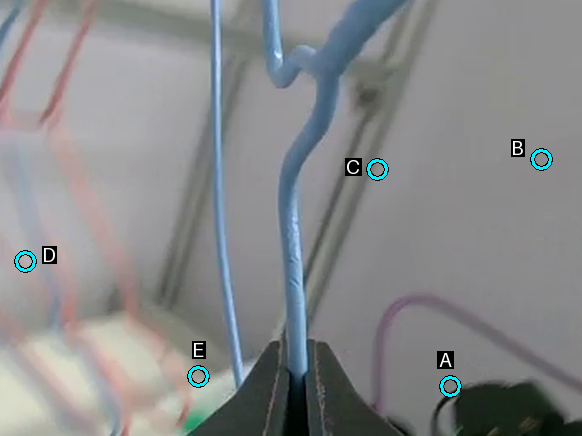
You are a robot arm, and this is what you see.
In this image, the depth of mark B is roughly 80 centimetres.
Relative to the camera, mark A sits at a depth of 89 centimetres.
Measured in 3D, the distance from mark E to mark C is 40 centimetres.
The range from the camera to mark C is 93 centimetres.
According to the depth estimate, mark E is 97 centimetres from the camera.
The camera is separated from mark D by 91 centimetres.
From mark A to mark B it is 33 centimetres.
